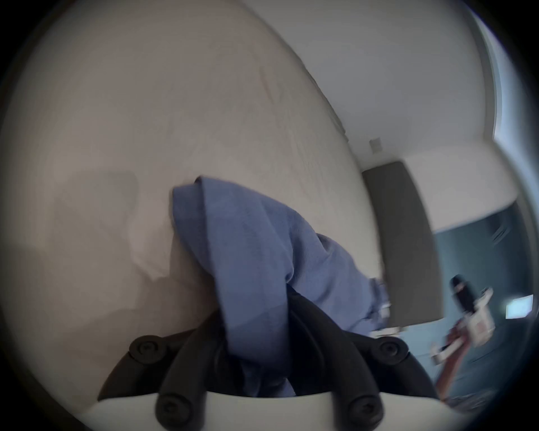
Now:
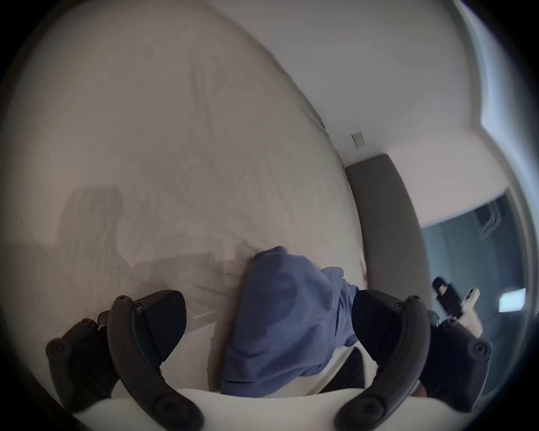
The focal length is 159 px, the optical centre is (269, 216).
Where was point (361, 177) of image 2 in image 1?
[377, 182]
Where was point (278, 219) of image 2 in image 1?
[320, 218]
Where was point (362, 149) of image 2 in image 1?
[378, 155]
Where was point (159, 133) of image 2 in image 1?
[235, 137]
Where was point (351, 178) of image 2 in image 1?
[368, 183]
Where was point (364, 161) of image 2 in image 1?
[381, 166]
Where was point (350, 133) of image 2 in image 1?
[368, 139]
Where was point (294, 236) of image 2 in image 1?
[330, 233]
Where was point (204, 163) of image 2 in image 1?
[270, 167]
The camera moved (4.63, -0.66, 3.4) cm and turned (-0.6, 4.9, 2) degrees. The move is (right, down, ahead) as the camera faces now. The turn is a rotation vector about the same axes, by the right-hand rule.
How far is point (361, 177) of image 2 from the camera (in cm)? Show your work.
Match in image 1: (377, 182)
Lens distortion: too large to triangulate
Depth ≈ 133.8 cm
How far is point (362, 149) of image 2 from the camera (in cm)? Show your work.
Match in image 1: (378, 155)
Lens distortion: too large to triangulate
Depth ≈ 132.6 cm
